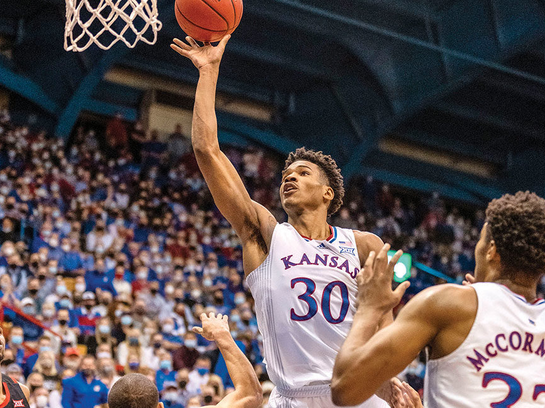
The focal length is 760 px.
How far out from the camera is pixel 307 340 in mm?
3230

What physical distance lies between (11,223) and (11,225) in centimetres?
6

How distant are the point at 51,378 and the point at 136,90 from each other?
30.2ft

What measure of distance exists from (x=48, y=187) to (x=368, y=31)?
6.41 metres

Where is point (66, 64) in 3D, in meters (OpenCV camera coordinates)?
(-3.90, -2.63, 14.25)

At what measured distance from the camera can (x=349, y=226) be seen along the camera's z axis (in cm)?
1467

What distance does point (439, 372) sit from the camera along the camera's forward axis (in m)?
2.34

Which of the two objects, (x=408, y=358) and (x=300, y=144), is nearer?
(x=408, y=358)

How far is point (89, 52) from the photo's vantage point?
13976mm

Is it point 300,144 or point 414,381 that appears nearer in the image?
point 414,381

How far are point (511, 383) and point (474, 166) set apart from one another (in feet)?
57.6

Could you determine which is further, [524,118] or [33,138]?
[524,118]

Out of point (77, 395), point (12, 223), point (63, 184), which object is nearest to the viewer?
point (77, 395)

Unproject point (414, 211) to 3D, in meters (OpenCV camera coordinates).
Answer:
(3.27, 0.18, 17.42)

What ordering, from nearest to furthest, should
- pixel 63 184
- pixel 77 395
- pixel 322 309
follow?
pixel 322 309
pixel 77 395
pixel 63 184

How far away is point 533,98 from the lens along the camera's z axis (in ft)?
53.3

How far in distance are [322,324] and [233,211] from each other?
671 millimetres

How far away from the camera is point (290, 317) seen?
3257 mm

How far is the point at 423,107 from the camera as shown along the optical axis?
15076 millimetres

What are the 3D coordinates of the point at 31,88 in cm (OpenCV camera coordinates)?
(-458, -219, 1428)

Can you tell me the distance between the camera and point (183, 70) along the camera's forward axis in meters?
15.8

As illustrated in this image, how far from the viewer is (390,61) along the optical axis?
1492 cm

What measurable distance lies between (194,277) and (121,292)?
154 cm
